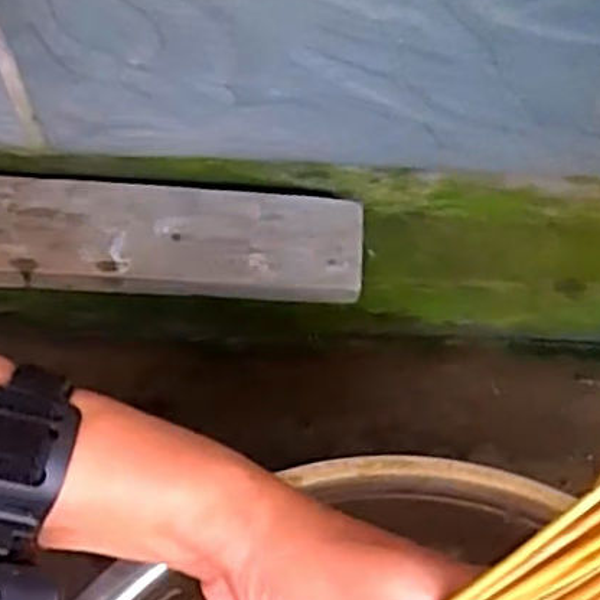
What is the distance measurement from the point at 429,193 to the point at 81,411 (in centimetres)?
30.4

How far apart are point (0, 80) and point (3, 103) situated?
18 millimetres

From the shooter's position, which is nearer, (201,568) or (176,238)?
(201,568)

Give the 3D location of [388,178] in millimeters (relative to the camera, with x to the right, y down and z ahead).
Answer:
(55, -76, 529)

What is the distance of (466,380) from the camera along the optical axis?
1.936 ft

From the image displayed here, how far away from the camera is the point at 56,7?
41.5 cm

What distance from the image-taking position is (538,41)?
41.1 cm

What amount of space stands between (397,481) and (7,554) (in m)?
0.207

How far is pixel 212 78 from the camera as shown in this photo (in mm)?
452

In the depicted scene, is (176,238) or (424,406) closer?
(176,238)

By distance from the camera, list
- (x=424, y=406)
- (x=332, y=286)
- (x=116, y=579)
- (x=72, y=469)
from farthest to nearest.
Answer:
1. (x=424, y=406)
2. (x=332, y=286)
3. (x=116, y=579)
4. (x=72, y=469)

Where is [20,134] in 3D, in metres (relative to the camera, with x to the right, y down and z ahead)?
(-0.162, -0.097, 0.507)

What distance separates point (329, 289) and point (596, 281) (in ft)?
0.570

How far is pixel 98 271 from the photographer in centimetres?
51.9

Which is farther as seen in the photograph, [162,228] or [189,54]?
[162,228]

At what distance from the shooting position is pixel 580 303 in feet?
1.832

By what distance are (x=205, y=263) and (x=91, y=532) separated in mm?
229

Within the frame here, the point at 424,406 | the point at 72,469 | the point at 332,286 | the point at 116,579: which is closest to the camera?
the point at 72,469

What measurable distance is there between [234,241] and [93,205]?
3.55 inches

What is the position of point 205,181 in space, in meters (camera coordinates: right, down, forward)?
(-0.058, -0.075, 0.539)

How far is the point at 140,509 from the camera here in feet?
0.991

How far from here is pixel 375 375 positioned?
1.968 feet

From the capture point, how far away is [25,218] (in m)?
0.529
